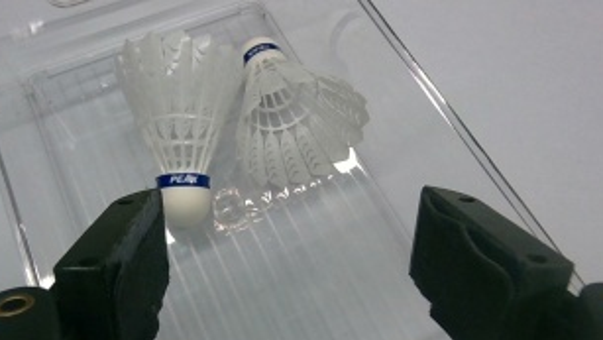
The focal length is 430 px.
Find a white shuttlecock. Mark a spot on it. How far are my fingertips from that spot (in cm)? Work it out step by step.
Where the fingertips would meet: pixel (280, 217), depth ≈ 10.8 cm
White shuttlecock: pixel (303, 122), depth ≈ 22.9 cm
Forward = object depth − fingertip depth = 22.9 − 10.8 = 12.1 cm
Right of the fingertips ≈ 1.8 cm
Down from the fingertips ≈ -5.6 cm
Total distance = √(forward² + right² + down²) = √(12.1² + 1.8² + (-5.6)²) = 13.5 cm
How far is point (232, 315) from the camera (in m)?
0.201
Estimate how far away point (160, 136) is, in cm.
19.2
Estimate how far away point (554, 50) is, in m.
0.269
